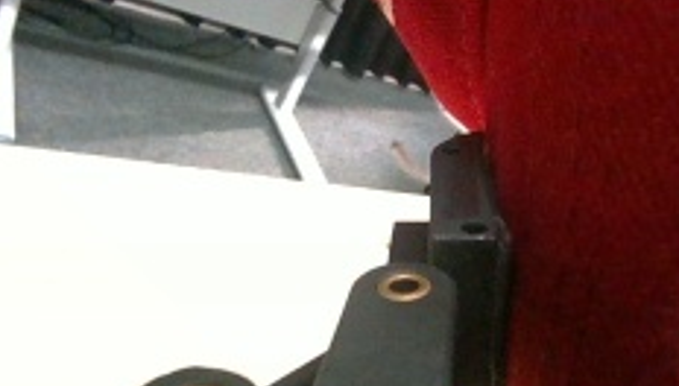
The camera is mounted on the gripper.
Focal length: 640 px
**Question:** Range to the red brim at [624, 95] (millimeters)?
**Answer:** ~56 millimeters

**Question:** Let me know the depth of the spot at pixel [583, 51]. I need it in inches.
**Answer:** ~2.4 inches

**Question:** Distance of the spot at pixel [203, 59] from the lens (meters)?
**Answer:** ~1.986 meters

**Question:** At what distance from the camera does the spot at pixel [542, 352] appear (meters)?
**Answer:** ~0.076 meters

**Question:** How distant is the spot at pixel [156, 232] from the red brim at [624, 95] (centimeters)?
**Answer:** ~43.5 centimeters

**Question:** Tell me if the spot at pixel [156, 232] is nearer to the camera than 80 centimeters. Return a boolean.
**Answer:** true

